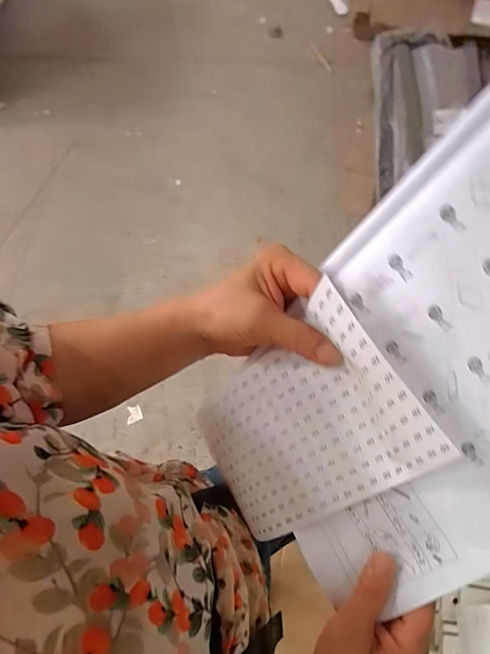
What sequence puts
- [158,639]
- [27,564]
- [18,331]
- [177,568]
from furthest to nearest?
1. [18,331]
2. [177,568]
3. [158,639]
4. [27,564]

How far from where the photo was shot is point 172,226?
220.9 centimetres

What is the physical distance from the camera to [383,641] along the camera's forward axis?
211 mm

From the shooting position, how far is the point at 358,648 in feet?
0.69

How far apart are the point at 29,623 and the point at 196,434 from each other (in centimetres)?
131.6

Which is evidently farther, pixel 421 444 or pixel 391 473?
pixel 391 473

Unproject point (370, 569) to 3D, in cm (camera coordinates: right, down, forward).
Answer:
(8.2, 15.9, 22.8)

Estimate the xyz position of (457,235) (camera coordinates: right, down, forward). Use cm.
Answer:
(12.2, -4.9, 22.3)

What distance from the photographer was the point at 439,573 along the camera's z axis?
20.9cm

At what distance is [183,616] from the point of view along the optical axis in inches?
9.16

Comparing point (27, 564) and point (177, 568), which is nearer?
point (27, 564)

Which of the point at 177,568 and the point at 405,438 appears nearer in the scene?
the point at 405,438

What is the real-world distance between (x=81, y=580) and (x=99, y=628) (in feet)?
0.09

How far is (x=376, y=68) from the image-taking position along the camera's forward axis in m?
1.77

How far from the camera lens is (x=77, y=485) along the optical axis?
0.748ft

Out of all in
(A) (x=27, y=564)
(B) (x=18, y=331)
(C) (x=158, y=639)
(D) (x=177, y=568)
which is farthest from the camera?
(B) (x=18, y=331)

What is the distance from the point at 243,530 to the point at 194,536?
0.20 meters

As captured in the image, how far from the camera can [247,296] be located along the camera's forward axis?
0.908 ft

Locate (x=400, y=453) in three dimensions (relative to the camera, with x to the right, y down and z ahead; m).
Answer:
(0.094, 0.076, 0.219)

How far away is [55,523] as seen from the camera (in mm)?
203

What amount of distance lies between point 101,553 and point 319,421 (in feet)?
0.49

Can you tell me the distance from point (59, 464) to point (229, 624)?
0.658 feet

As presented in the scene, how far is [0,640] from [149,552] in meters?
0.08
